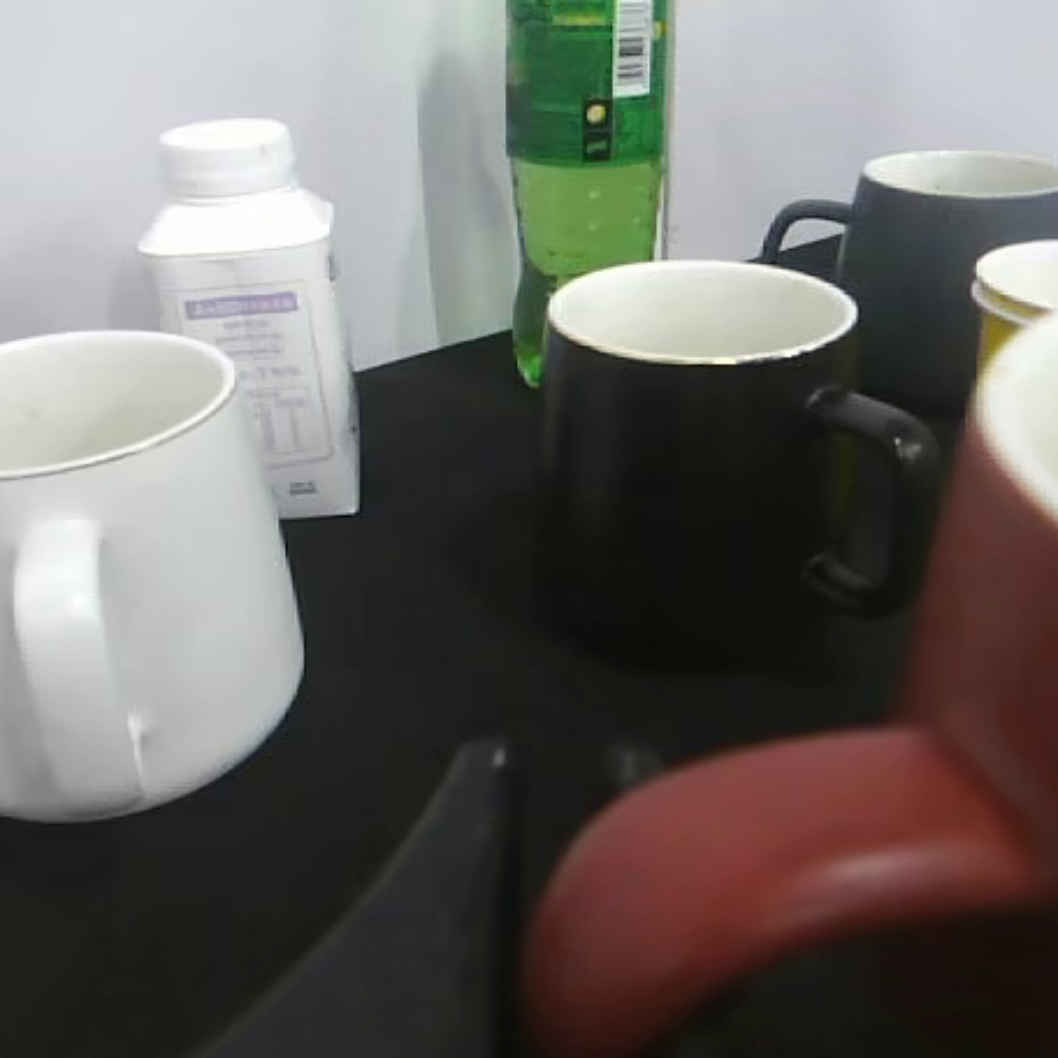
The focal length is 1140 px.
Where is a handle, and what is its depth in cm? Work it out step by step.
Location: (91, 741)
Edges: (47, 522), (101, 812)
Size in pixels = √((101 - 47)² + (812 - 522)²) = 295 px
True size ≈ 5.6 cm
Depth = focal length · true size / size in pixels = 1140 · 5.6 / 295 = 21.6 cm
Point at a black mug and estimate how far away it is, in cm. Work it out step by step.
Location: (699, 404)
Edges: (541, 461), (936, 461)
Size in pixels = 936 - 541 = 395 px
True size ≈ 9.8 cm
Depth = focal length · true size / size in pixels = 1140 · 9.8 / 395 = 28.3 cm
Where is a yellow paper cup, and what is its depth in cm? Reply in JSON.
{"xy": [1049, 267], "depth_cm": 35.0}
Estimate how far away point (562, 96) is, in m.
0.408
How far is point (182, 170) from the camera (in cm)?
33.6
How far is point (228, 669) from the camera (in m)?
0.257
